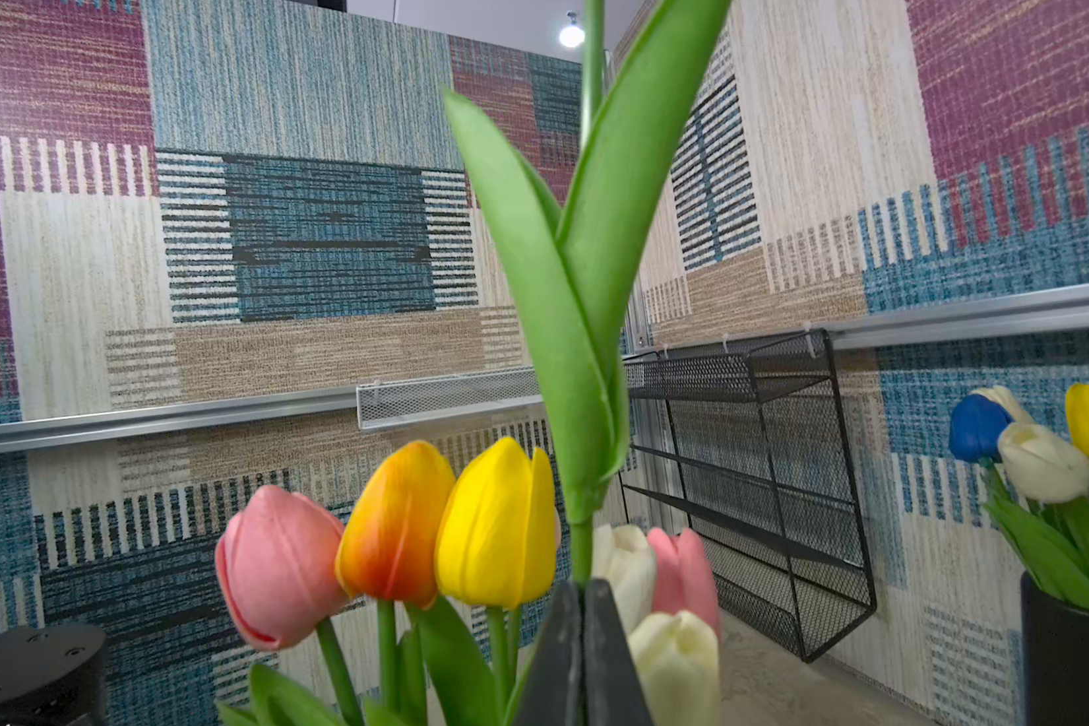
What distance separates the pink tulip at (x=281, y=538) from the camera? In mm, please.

It's about 133 mm away.

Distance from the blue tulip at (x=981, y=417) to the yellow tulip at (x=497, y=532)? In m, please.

That's roughly 0.329 m.

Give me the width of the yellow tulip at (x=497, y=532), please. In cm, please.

About 3.3 cm, judging by the image.

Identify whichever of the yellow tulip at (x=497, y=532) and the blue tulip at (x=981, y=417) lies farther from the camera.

The blue tulip is deeper.

